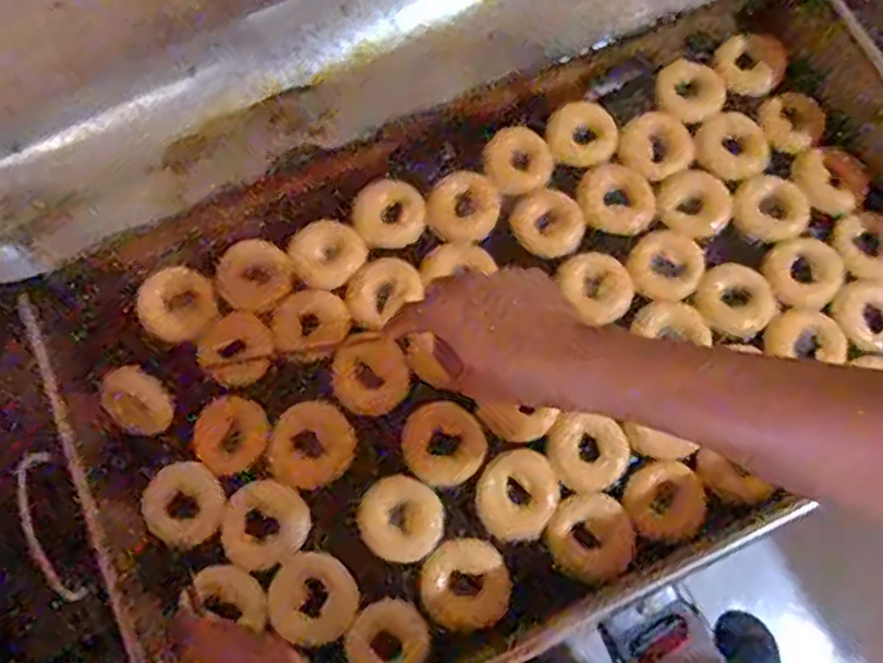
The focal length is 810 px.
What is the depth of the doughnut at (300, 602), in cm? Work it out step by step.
Edges: (313, 551), (313, 648)
Actual size ≈ 8.7 cm
Apparent size = 648 - 551 = 97 px
Distance = focal length * actual size / apparent size = 810 * 8.7 / 97 = 72.6 cm
